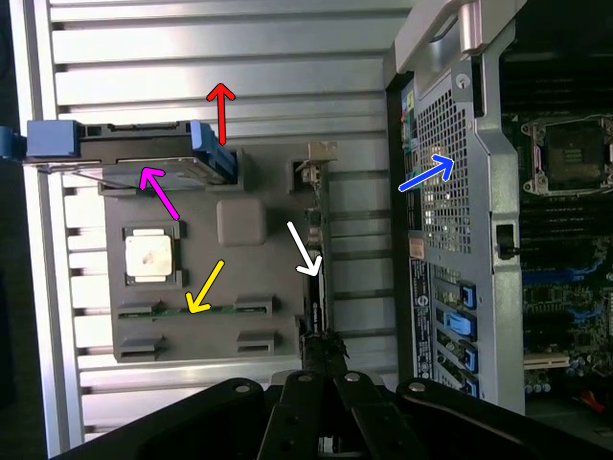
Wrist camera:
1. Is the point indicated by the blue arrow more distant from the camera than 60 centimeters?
no
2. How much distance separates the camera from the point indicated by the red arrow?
36.8 centimeters
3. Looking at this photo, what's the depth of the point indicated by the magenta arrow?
24.1 centimeters
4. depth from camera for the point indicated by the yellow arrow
35.2 centimeters
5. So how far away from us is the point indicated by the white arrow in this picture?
29.4 centimeters
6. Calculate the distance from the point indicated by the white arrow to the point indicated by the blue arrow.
12.7 centimeters
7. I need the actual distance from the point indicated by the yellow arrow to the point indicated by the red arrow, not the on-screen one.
21.8 centimeters
